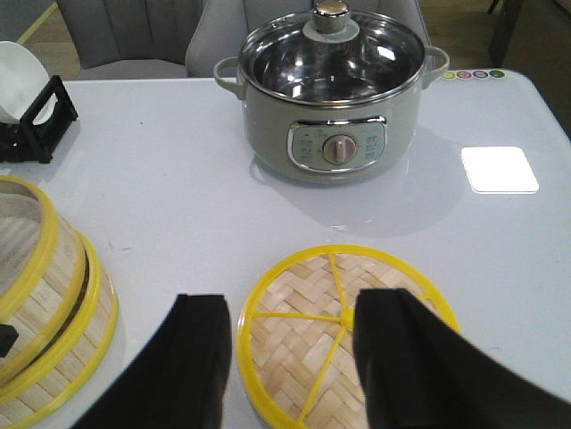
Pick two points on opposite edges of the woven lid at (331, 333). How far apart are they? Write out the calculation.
True span: about 22.0 cm
Opposite edges: (258, 412), (400, 260)
Apparent span = sqrt((400 - 258)^2 + (412 - 260)^2) = 208 px
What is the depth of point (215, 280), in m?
0.513
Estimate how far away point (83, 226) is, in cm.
58.0
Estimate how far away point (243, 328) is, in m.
0.448
